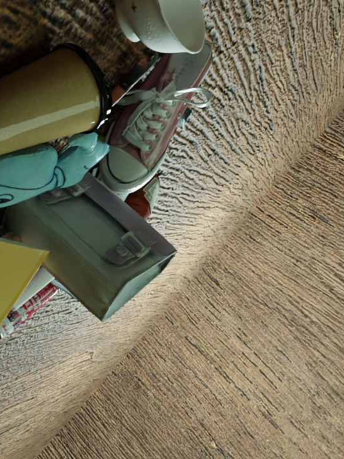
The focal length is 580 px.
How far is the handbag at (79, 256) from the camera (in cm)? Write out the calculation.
Opposite edges: (22, 201), (126, 304)
Actual span parallel to the image plane ≈ 19.4 cm
Apparent span = √((126 − 22)² + (304 − 201)²) = 146 px
Distance = focal length × actual span / apparent span = 580 × 19.4 / 146 = 77.1 cm
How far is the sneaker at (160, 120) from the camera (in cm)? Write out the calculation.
Opposite edges: (209, 43), (101, 181)
Actual span parallel to the image plane ≈ 23.3 cm
Apparent span = √((209 − 101)² + (181 − 43)²) = 175 px
Distance = focal length × actual span / apparent span = 580 × 23.3 / 175 = 77.2 cm
